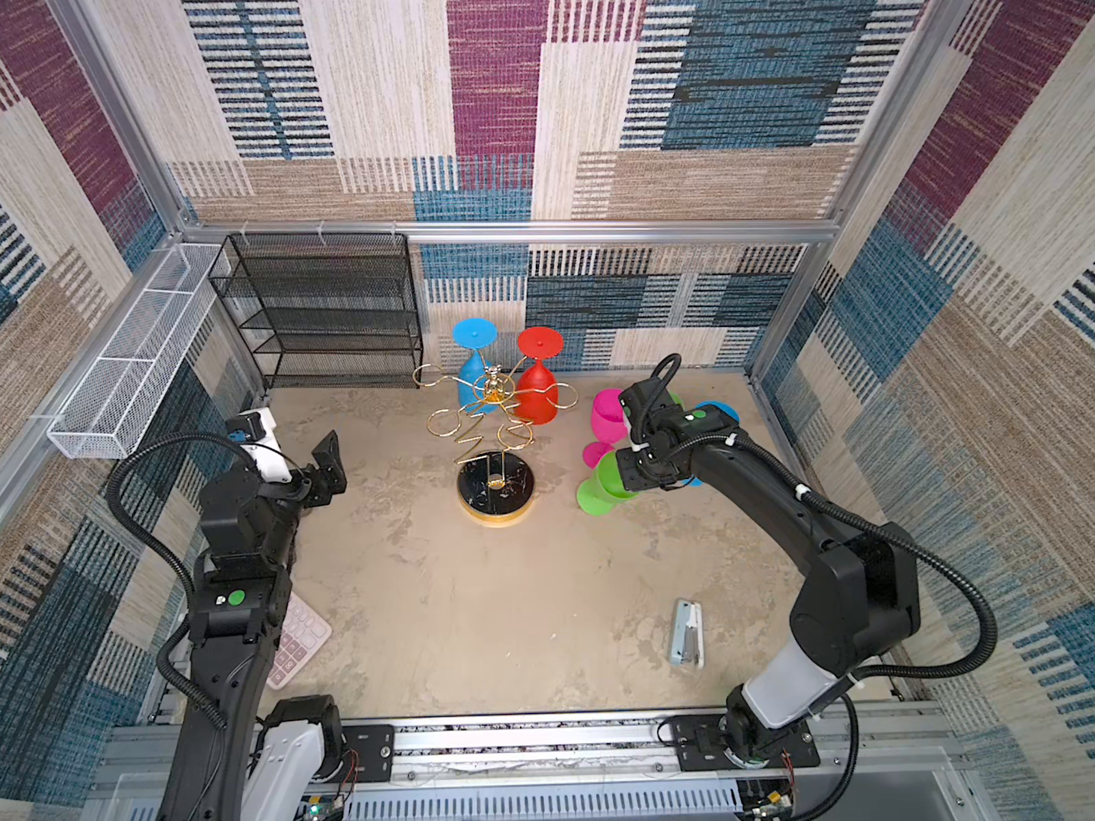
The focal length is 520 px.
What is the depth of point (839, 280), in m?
0.974
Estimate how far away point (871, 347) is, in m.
0.894
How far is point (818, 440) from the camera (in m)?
1.053
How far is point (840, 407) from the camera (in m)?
0.983
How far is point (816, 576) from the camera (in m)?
0.466
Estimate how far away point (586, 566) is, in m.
0.933
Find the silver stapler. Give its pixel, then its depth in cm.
(688, 619), 84.6 cm
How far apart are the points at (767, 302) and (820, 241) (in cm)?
16.6
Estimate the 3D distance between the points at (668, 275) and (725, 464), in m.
0.627
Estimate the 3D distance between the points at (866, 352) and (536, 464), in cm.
62.2
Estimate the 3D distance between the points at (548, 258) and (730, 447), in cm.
60.3
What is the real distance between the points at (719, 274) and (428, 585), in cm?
84.7
